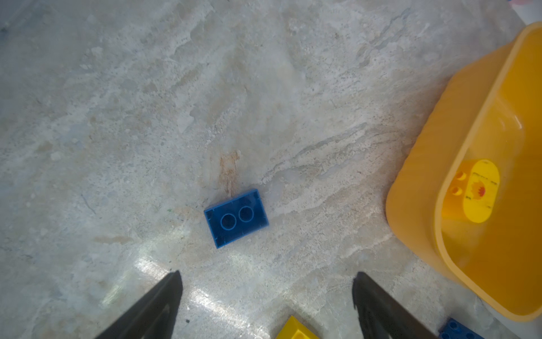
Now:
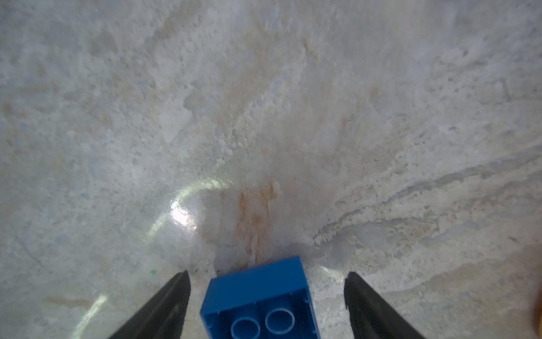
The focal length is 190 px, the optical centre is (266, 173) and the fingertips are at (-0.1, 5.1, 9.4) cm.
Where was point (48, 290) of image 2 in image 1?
[96, 232]
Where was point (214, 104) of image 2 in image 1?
[205, 113]
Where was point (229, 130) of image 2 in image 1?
[212, 125]
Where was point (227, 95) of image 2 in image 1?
[211, 109]
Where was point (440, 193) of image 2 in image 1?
[319, 151]
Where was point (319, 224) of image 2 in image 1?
[263, 171]
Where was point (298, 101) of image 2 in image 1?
[245, 111]
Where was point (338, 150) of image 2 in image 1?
[267, 132]
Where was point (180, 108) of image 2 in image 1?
[188, 115]
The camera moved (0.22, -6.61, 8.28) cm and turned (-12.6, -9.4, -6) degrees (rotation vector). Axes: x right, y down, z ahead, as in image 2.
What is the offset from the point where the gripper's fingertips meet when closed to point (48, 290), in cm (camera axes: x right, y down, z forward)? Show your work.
Same point in image 1: (96, 232)
Lens distortion: small
Without the rotation = (96, 232) rotated by (12.6, 9.4, 6) degrees = (147, 171)
Disparity in y = 171 − 290 = -119 px
Pixels from centre = 171 − 173 = -2 px
Depth = (focal length × move down − pixels from centre × move ahead) ÷ disparity = (190 × (-6.61) − (-2) × 8.28) ÷ (-119) = (-1255.9 − (-16.56)) ÷ (-119) = -1239.34 ÷ (-119) = 10.4 cm
Right of the camera ≈ -12.0 cm
Down from the camera ≈ 6.0 cm
From the fingertips = (right, down, depth) − fingertips = (-12.0, 6.0, 10.4) − (-0.1, 5.1, 9.4) = (-11.9, 0.9, 1.0) cm
Between the fingers? no
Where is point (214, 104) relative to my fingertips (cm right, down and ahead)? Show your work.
Same point in image 1: (205, 113)
Lens distortion: small, but non-square pixels can throw off triangulation
Estimated depth ≈ 8.6 cm
Right of the camera ≈ -2.4 cm
Down from the camera ≈ -2.9 cm
From the fingertips = (right, down, depth) − fingertips = (-2.4, -2.9, 8.6) − (-0.1, 5.1, 9.4) = (-2.3, -8.0, -0.8) cm
Between the fingers? no
